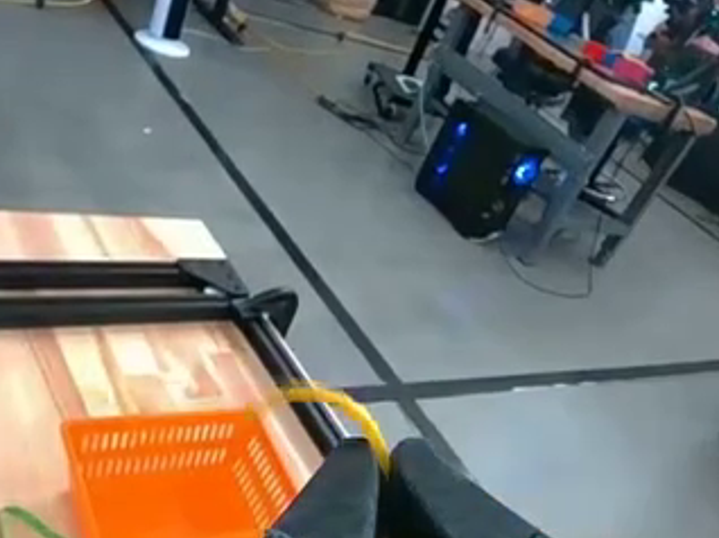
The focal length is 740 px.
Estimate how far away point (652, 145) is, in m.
3.446
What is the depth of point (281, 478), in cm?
54.2
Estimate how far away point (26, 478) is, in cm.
51.8
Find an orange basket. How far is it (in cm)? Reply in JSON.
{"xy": [182, 491], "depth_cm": 56.1}
